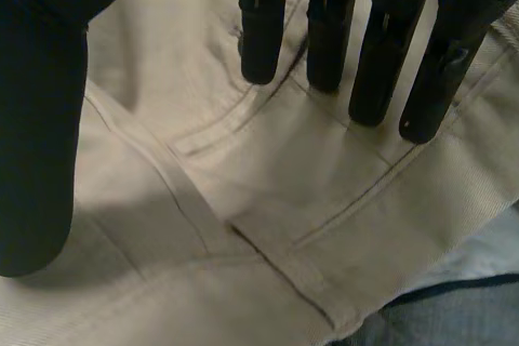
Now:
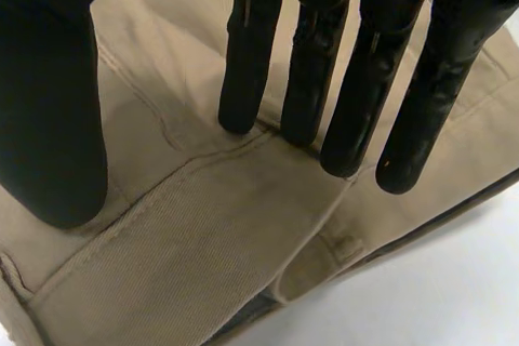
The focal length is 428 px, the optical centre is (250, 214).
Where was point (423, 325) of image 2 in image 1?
out of view
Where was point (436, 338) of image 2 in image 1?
out of view
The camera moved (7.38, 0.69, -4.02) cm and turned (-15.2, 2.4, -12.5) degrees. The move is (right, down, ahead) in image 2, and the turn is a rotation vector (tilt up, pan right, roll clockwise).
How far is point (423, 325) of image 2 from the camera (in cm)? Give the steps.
In image 1: out of view, so can't triangulate
Depth by eye: about 30.4 cm
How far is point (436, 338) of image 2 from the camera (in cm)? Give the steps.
In image 1: out of view, so can't triangulate
Depth by eye: about 30.2 cm
